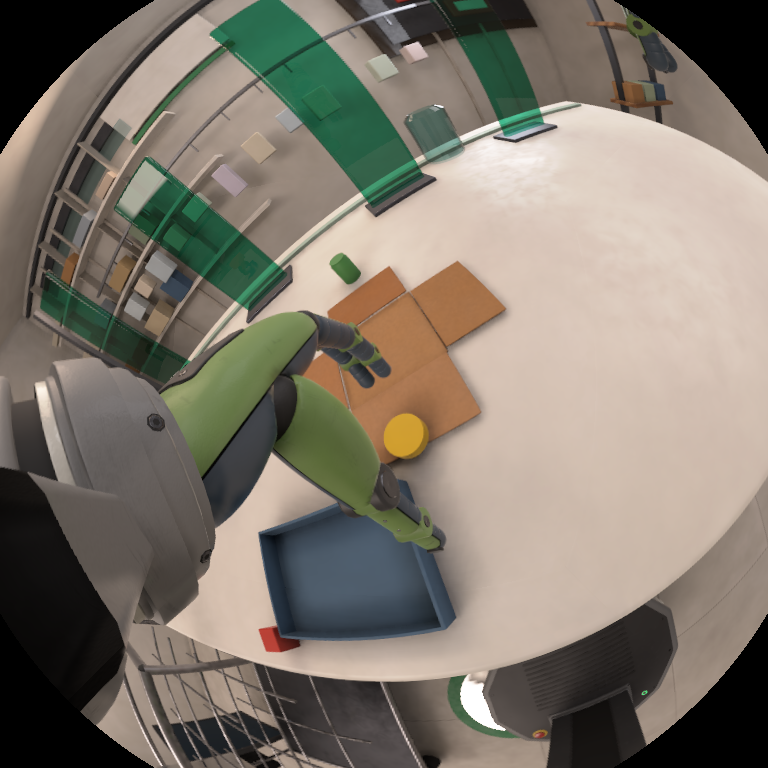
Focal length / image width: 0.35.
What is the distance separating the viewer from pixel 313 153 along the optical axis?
5.146 ft

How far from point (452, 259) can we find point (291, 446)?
37.2 centimetres

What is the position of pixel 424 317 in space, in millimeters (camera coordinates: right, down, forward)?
(52, -86, 337)

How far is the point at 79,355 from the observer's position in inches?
72.31

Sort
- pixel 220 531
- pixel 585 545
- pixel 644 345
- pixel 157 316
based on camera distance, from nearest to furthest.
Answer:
pixel 585 545, pixel 644 345, pixel 220 531, pixel 157 316

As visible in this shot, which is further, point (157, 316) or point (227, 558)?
point (157, 316)

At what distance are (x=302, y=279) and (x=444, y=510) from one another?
581 millimetres

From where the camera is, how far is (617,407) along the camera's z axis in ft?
0.584

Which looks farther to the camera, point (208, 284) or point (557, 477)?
point (208, 284)

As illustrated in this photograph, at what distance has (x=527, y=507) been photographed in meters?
0.191

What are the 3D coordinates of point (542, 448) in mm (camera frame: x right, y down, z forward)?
(140, 57, 206)

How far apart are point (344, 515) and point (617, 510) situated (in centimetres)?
27.4

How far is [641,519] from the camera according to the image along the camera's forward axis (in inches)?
5.05

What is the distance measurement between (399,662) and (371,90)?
281.0cm

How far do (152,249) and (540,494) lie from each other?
299.8 cm

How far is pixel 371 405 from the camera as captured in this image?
319 millimetres

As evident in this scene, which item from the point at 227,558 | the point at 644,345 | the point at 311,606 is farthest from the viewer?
the point at 227,558

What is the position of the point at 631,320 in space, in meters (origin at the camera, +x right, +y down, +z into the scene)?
(0.259, -0.066, 0.192)

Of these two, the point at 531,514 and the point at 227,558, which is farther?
the point at 227,558

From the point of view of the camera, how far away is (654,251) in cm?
18.9

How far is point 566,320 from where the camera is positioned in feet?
0.775

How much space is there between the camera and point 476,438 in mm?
243

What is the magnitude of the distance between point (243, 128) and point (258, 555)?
255.5cm
